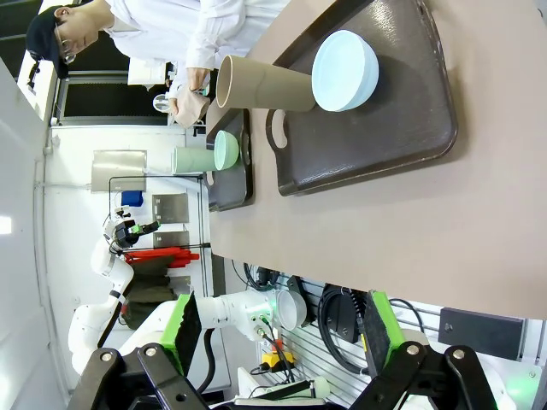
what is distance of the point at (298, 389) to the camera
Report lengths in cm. Approximately 67.3 cm.
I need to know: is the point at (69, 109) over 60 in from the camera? Yes.
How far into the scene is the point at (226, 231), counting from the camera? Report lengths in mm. Approximately 1018 mm.
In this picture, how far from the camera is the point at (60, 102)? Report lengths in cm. Approximately 363.2 cm.
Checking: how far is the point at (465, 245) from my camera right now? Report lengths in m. Approximately 0.284 m.
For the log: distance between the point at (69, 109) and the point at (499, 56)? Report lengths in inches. Approximately 194.3 in.
